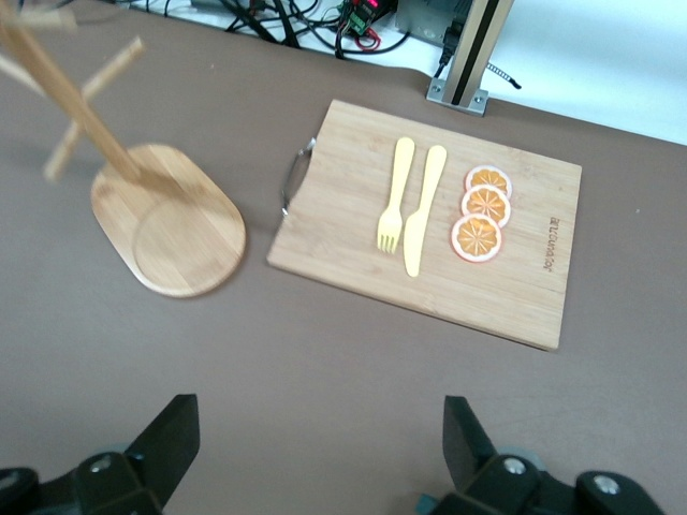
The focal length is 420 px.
Q: Would the bamboo cutting board at column 354, row 230 go between two walls 0.2m apart?
A: No
Q: Camera distance of the wooden peg stand at column 173, row 230? I need it in metres.
A: 0.484m
Q: What's the camera's distance to the bamboo cutting board at column 354, row 230? I need it in metres.
A: 0.479m
